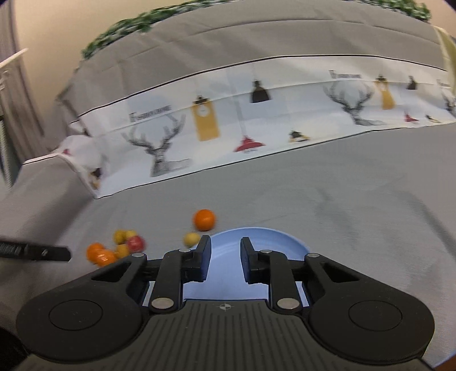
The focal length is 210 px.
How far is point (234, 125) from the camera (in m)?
0.592
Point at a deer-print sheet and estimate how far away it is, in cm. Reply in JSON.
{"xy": [233, 114], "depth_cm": 58.2}
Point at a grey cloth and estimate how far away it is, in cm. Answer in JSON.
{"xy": [371, 201], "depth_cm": 31.5}
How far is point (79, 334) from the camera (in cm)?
3.6
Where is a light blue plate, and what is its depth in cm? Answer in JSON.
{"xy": [224, 284], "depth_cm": 27.5}
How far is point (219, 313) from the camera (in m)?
0.053
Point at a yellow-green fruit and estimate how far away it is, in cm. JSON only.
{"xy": [192, 239], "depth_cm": 34.2}
